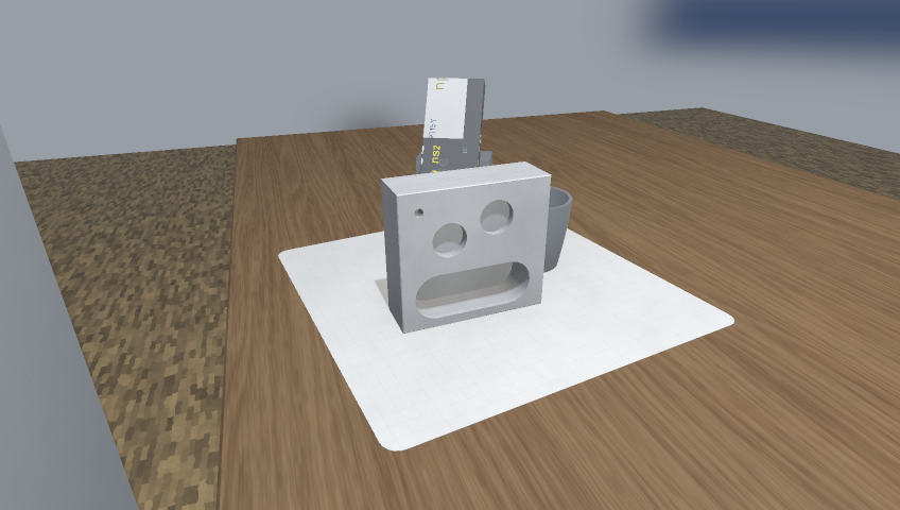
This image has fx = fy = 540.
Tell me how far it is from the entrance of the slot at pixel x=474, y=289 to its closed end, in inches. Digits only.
1.1
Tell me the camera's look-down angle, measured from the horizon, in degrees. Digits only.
25
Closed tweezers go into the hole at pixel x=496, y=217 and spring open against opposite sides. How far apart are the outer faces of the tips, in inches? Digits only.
1.0
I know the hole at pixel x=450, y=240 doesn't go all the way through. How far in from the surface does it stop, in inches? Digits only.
0.3
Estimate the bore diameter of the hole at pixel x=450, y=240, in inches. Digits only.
1.0
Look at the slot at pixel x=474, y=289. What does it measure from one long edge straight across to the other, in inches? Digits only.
1.4
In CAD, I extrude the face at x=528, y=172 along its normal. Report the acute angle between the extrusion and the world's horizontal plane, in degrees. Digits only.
89
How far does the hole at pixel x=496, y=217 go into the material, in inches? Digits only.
0.2
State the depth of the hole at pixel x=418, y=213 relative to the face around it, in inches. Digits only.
0.4
